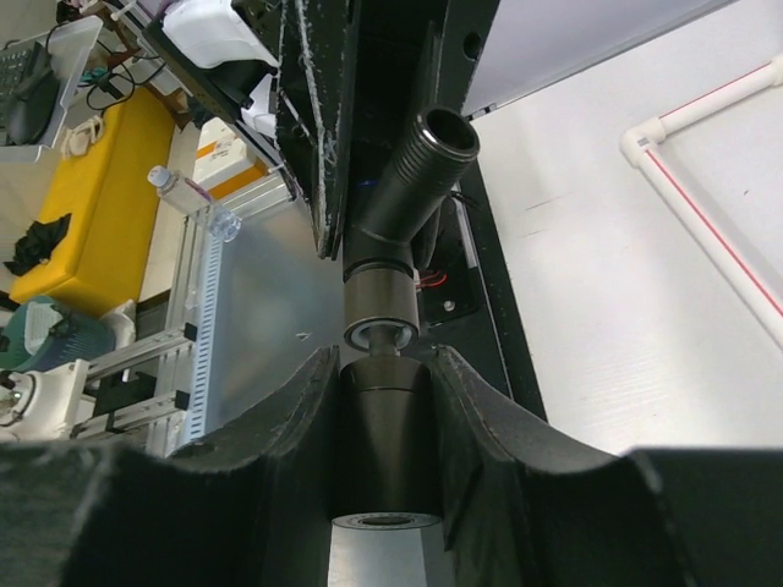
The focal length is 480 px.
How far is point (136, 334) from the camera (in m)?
2.195
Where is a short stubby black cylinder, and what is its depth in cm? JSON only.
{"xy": [387, 489], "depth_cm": 10.2}
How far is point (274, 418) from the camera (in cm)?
8.8
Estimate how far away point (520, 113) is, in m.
0.720
